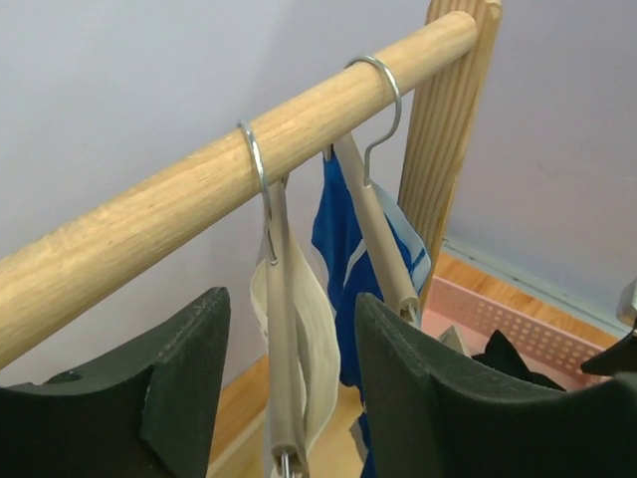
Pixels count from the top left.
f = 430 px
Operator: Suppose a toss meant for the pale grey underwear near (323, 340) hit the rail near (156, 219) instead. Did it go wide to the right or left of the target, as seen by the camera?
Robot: Left.
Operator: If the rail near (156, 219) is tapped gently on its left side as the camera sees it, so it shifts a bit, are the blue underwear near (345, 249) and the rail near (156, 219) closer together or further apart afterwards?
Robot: Closer together.
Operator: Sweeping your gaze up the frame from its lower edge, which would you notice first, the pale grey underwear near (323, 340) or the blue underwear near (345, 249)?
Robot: The pale grey underwear.
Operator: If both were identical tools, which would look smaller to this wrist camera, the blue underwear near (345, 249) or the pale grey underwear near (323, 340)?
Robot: The blue underwear.
